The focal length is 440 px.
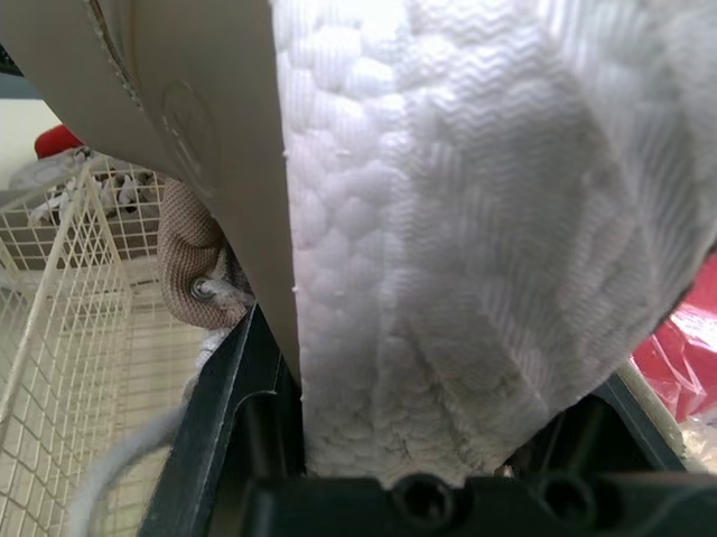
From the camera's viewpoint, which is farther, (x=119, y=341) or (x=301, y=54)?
(x=119, y=341)

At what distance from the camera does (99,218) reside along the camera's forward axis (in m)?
0.305

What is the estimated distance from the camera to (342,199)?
0.212 ft

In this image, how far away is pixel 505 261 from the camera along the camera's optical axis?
6.6 cm

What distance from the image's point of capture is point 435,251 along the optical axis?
0.215ft

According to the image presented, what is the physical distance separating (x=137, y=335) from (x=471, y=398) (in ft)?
1.062

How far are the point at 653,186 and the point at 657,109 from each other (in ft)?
0.035

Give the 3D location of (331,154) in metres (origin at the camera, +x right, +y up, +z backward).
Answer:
(-0.004, 0.017, -0.064)

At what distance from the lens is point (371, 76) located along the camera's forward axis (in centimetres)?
6.0

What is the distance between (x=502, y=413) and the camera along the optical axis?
62 millimetres

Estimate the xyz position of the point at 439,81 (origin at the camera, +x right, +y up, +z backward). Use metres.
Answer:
(0.010, 0.025, -0.057)

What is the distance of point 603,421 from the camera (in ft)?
0.209

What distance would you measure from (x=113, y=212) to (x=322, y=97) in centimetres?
32.0

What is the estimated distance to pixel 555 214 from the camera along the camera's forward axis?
6.2cm

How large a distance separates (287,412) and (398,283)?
2.5cm

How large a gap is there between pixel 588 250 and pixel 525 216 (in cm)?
1.1

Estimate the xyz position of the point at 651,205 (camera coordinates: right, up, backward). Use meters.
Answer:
(0.042, 0.009, -0.062)

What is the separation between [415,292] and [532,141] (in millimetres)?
27

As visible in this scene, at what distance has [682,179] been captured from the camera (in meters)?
0.061

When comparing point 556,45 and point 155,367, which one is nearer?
point 556,45
